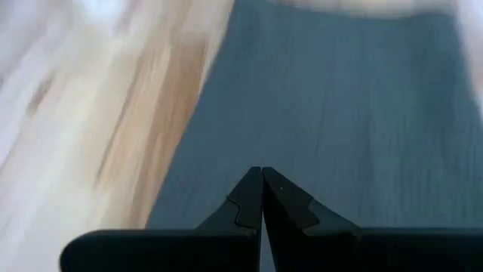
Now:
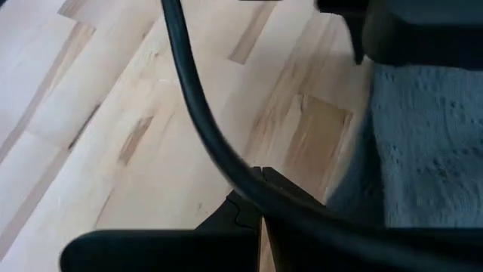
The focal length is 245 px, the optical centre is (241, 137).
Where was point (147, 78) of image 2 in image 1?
[48, 55]
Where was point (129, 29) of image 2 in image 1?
[28, 30]
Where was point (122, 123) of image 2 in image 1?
[28, 87]
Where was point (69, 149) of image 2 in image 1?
out of view
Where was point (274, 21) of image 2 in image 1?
[147, 4]
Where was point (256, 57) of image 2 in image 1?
[137, 26]
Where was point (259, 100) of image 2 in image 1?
[144, 48]
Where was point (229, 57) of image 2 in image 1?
[115, 30]
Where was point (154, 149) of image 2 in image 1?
[59, 97]
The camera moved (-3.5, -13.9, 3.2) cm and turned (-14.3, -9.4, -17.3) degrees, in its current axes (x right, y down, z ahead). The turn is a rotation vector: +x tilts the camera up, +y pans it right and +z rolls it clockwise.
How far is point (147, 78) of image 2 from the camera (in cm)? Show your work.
In image 1: (48, 55)
Lens distortion: small
With the camera's turn undone = (48, 55) rotated by (14.3, 9.4, 17.3) degrees = (125, -60)
Disparity in y = -60 - 78 = -138 px
Pixels from centre = -60 - 137 = -197 px
Depth = (focal length * move down - pixels from centre * move ahead) / disparity = (245 * (-13.9) - (-197) * 3.2) / (-138) = (-3405.5 - (-630.4)) / (-138) = -2775.1 / (-138) = 20.1 cm
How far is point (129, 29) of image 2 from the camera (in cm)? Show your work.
In image 1: (28, 30)
Lens distortion: small
With the camera's turn undone = (28, 30) rotated by (14.3, 9.4, 17.3) degrees = (111, -95)
Disparity in y = -95 - 29 = -124 px
Pixels from centre = -95 - 137 = -232 px
Depth = (focal length * move down - pixels from centre * move ahead) / disparity = (245 * (-13.9) - (-232) * 3.2) / (-124) = (-3405.5 - (-742.4)) / (-124) = -2663.1 / (-124) = 21.5 cm
